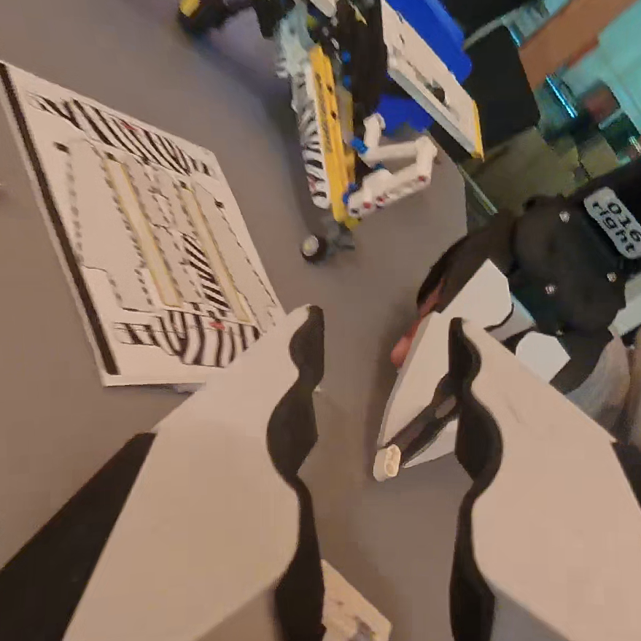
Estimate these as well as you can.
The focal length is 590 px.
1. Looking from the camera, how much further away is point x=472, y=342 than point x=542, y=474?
3.8 cm.
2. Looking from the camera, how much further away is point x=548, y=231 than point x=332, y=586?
9.4 cm.
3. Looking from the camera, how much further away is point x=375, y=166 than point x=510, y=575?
24.8 cm.
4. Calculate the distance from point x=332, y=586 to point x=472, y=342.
11.7 cm.
